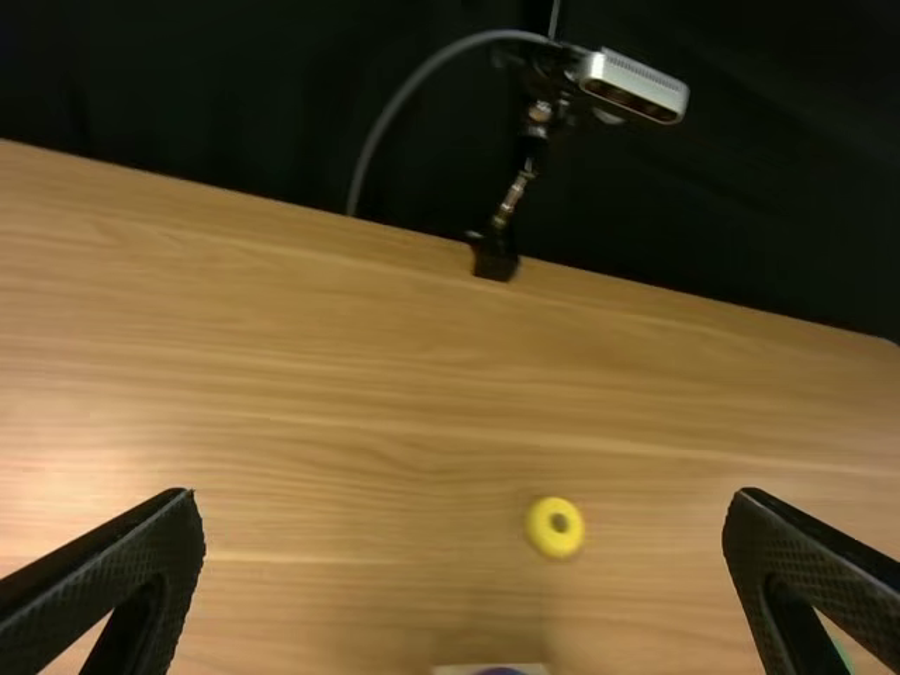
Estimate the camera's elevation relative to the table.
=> approx. 41.7 centimetres
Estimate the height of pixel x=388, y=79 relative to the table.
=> approx. 11.1 centimetres
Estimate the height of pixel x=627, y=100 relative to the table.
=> approx. 25.4 centimetres
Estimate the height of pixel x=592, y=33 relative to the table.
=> approx. 21.2 centimetres
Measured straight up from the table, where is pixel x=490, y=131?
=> approx. 9.1 centimetres
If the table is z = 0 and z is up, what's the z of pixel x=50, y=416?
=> approx. 0.0 centimetres
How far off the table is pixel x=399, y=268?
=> approx. 0.0 centimetres
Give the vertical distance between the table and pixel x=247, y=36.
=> approx. 10.9 centimetres
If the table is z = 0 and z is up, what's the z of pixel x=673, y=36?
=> approx. 23.8 centimetres
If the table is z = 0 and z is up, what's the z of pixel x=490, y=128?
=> approx. 9.5 centimetres
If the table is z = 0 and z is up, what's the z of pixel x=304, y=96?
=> approx. 6.5 centimetres
